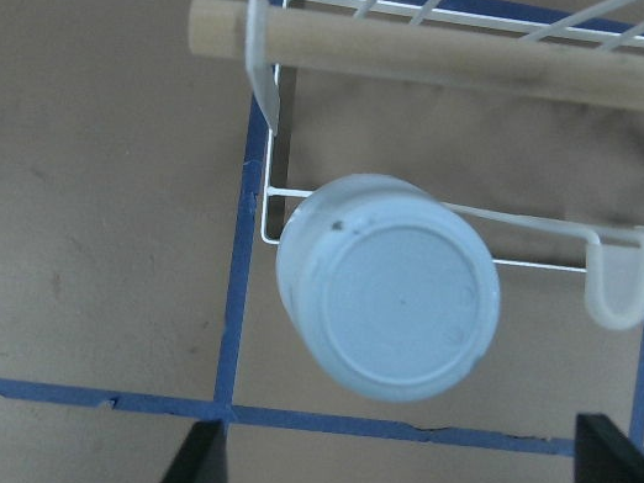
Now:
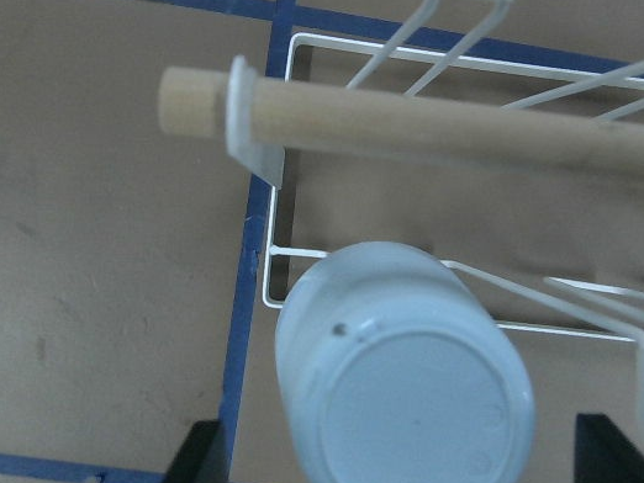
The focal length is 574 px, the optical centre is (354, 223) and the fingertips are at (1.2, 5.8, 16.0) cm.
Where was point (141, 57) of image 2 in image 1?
[143, 8]
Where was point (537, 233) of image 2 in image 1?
[511, 175]
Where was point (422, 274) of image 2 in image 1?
[407, 189]
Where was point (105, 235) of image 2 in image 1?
[113, 179]
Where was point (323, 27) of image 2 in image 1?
out of view
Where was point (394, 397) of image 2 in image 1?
[384, 280]
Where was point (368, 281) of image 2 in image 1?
[360, 194]
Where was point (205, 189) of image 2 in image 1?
[205, 134]
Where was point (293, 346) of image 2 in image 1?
[295, 249]
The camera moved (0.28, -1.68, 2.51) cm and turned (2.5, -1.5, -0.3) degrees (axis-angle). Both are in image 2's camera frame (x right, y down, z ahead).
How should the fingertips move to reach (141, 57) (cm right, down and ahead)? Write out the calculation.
In image 1: (143, 8)
Lens distortion: small
With the camera's turn undone = (143, 8) rotated by (-2.5, 1.5, 0.3) degrees = (164, 37)
Shift in x = 164 - 141 = 23 px
Pixels from centre = 164 - 354 = -190 px
Depth = (focal length * move right - pixels from centre * move ahead) / shift = (574 * 0.28 - (-190) * 2.51) / 23 = (160.72 - (-476.9)) / 23 = 637.62 / 23 = 27.7 cm
Right of the camera = (x - centre x) * depth / focal length = (141 - 354) * 27.7 / 574 = -10.3 cm
Down from the camera = (y - centre y) * depth / focal length = (57 - 223) * 27.7 / 574 = -8.0 cm
Offset = (right, down, depth) - fingertips = (-10.3, -8.0, 27.7) - (1.2, 5.8, 16.0) = (-11.5, -13.8, 11.7) cm
If I closed now, would that point be between the fingertips? no
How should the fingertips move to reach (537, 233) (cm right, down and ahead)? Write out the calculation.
In image 1: (511, 175)
Lens distortion: small
With the camera's turn undone = (511, 175) rotated by (-2.5, 1.5, 0.3) degrees = (527, 201)
Shift in y = 201 - 233 = -32 px
Pixels from centre = 201 - 223 = -22 px
Depth = (focal length * move down - pixels from centre * move ahead) / shift = (574 * (-1.68) - (-22) * 2.51) / (-32) = (-964.32 - (-55.22)) / (-32) = -909.1 / (-32) = 28.4 cm
Right of the camera = (x - centre x) * depth / focal length = (537 - 354) * 28.4 / 574 = 9.1 cm
Down from the camera = (y - centre y) * depth / focal length = (233 - 223) * 28.4 / 574 = 0.5 cm
Offset = (right, down, depth) - fingertips = (9.1, 0.5, 28.4) - (1.2, 5.8, 16.0) = (7.9, -5.3, 12.4) cm
If I closed now, would that point be between the fingertips? no
